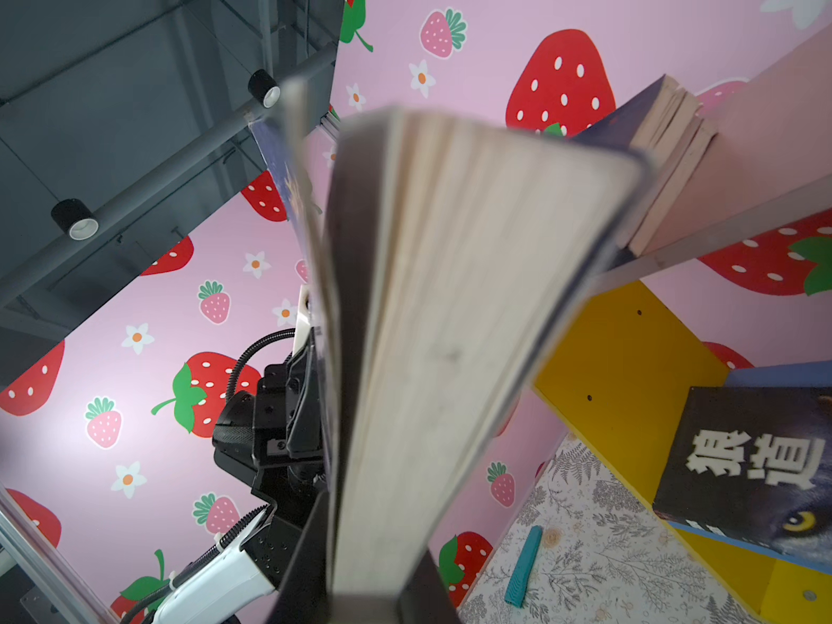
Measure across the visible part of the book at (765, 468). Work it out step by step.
True span ~ 15.2 cm
Opposite edges: (765, 387), (765, 553)
Span in the image = 553 - 387 = 166 px
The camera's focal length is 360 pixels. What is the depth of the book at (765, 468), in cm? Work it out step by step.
Distance from the camera = focal length * true span / span in the image = 360 * 15.2 / 166 = 33.0 cm
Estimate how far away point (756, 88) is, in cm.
24.4
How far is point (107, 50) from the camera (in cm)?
231.8
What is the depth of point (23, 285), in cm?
211.6
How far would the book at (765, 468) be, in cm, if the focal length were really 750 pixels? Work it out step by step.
Distance from the camera = focal length * true span / span in the image = 750 * 15.2 / 166 = 68.7 cm
